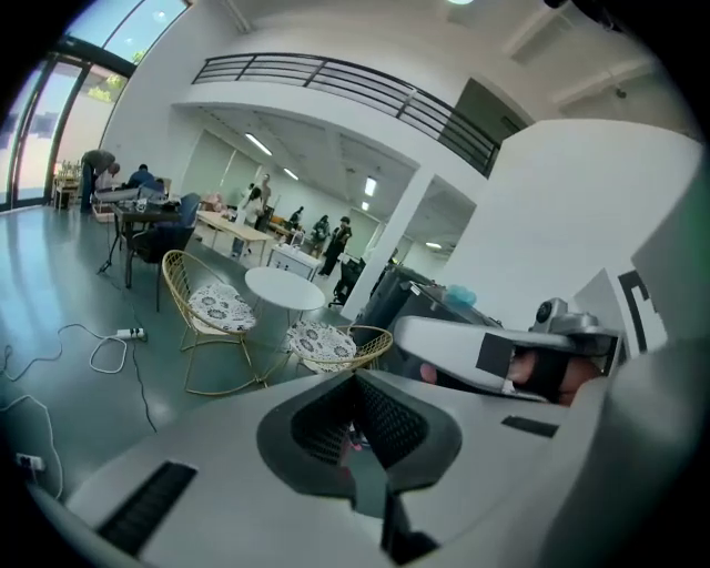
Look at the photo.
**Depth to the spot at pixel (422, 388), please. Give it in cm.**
It's roughly 7.6 centimeters from the lens.

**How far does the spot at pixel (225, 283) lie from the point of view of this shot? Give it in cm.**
About 183.7 centimeters from the camera.

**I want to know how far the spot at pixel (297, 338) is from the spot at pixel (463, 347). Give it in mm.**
I get 965 millimeters.

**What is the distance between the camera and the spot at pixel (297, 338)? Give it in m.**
Somewhere near 0.918 meters.

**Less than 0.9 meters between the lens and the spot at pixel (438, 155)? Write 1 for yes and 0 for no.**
0

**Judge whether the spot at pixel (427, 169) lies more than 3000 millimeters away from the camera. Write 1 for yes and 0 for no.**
0

